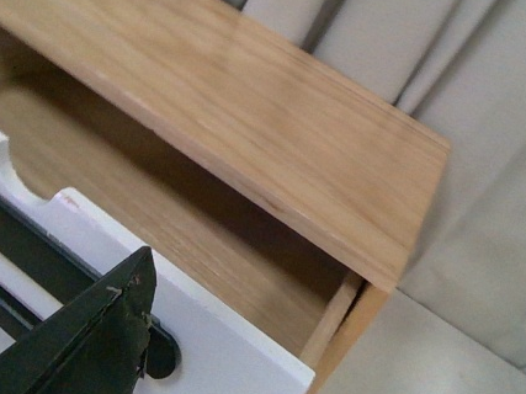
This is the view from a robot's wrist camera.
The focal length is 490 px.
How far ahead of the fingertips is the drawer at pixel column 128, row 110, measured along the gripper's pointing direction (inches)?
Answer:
7.6 inches more.
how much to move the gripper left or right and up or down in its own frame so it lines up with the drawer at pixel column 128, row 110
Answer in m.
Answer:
The gripper should go 0.118 meters left and 0.058 meters down.
